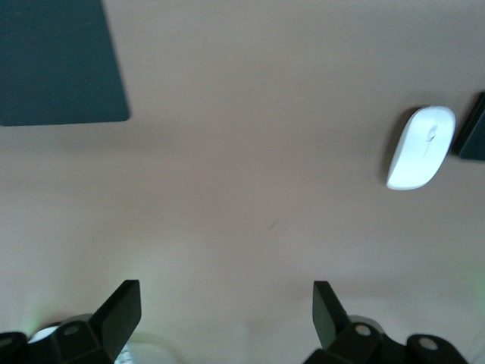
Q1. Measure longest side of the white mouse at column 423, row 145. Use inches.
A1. I'd guess 4.2 in.

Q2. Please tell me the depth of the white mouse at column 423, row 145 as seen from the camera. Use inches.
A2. It's roughly 13.5 in from the lens.

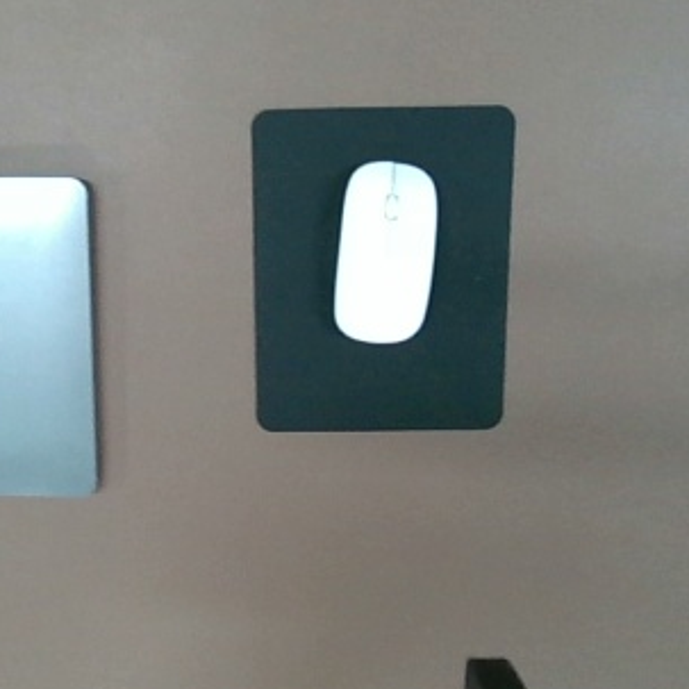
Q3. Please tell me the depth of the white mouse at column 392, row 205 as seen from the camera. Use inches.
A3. It's roughly 21.0 in from the lens.

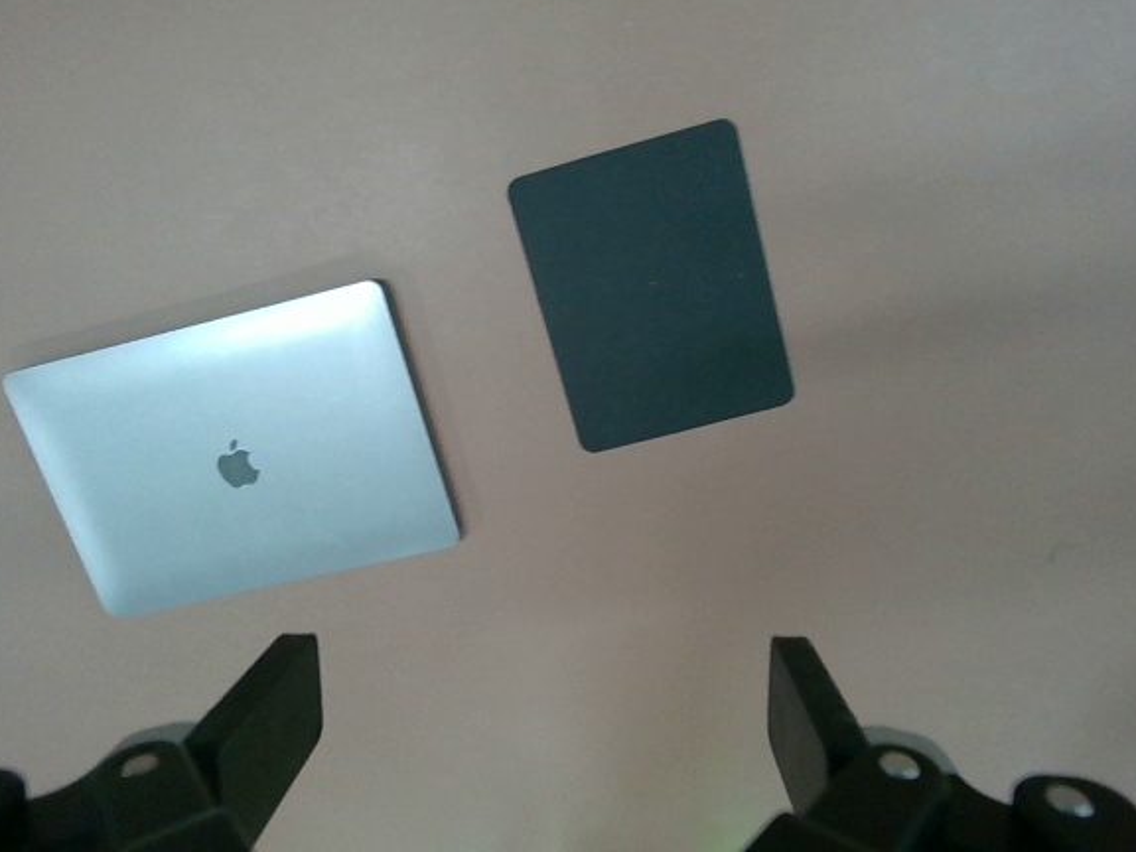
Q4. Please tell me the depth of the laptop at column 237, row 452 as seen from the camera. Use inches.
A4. It's roughly 22.7 in from the lens.

